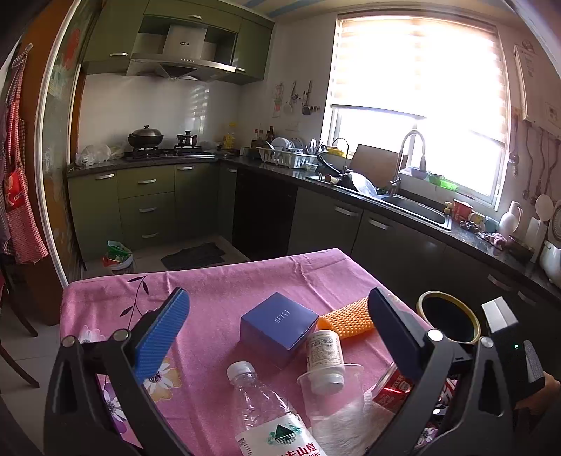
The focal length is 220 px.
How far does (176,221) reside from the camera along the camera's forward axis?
5.421ft

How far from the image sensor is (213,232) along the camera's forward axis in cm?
195.7

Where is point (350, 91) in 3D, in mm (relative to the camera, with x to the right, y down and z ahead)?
(577, -1101, 1387)

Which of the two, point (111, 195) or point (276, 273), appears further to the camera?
point (111, 195)

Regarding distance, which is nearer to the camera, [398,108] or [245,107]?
[398,108]

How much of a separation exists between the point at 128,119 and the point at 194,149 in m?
0.743

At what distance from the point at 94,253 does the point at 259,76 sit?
2.201 metres

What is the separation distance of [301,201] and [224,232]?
0.949 metres

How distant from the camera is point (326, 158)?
5.174 ft

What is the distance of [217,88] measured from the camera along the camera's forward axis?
6.192ft

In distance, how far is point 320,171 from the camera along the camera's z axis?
1404 millimetres

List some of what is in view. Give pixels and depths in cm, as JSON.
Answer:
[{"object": "blue box", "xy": [277, 324], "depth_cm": 25.4}, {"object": "sink", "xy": [414, 207], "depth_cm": 106.5}]

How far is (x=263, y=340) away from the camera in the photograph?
9.58 inches

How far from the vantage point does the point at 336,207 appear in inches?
39.21

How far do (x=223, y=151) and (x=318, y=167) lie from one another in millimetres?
1001

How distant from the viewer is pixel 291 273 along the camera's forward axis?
0.439 metres

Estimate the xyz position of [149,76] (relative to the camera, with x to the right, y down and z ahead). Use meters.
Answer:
(-1.188, -1.423, 1.347)

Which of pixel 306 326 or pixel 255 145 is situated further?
pixel 255 145
